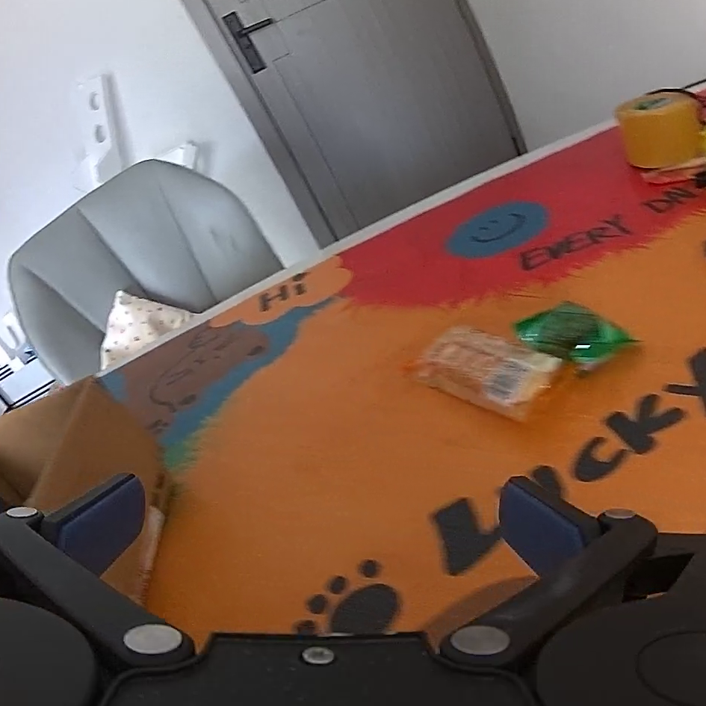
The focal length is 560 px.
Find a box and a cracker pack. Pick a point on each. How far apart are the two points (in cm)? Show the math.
Box: at (64, 459), depth ≈ 28.1 cm
Cracker pack: at (486, 369), depth ≈ 29.1 cm
Difference in the image plane ≈ 23.6 cm
Depth difference = 29.1 - 28.1 = 1.0 cm
Total distance = √(difference in the image plane² + depth difference²) = √(23.6² + 1.0²) = 23.6 cm
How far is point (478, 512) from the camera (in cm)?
25.1
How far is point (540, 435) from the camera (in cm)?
26.9
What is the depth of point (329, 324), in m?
0.464
